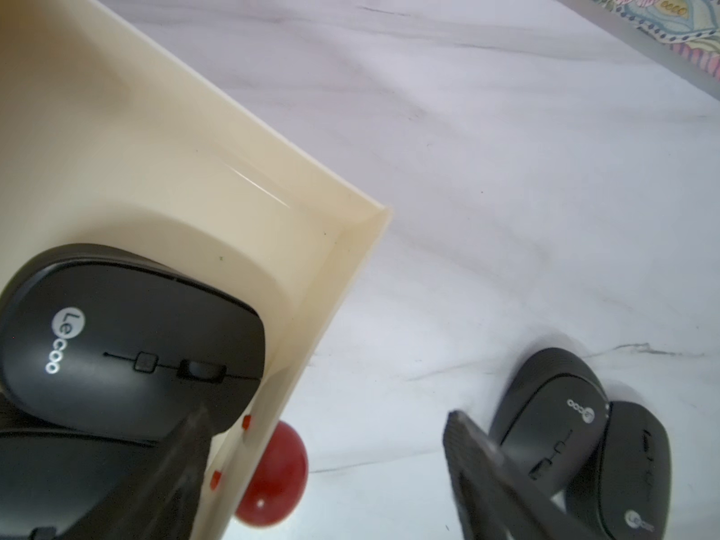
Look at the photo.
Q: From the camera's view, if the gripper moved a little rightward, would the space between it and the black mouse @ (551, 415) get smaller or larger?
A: Smaller.
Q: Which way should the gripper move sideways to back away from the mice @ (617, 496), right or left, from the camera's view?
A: Left.
